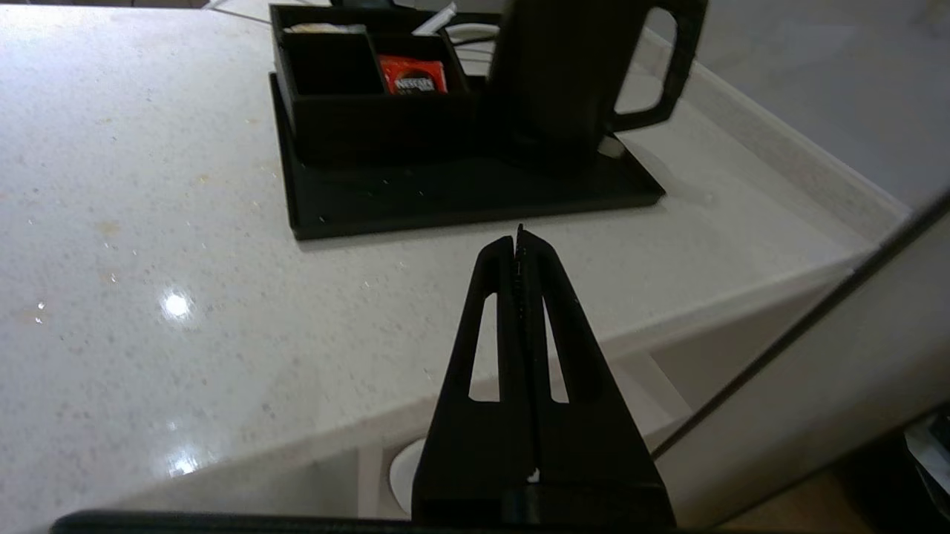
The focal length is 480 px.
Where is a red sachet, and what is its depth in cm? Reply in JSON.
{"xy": [412, 74], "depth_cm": 45.3}
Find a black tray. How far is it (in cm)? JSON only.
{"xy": [459, 197], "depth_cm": 42.1}
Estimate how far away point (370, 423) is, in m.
0.278
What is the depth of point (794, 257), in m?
0.454
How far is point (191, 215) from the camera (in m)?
0.362
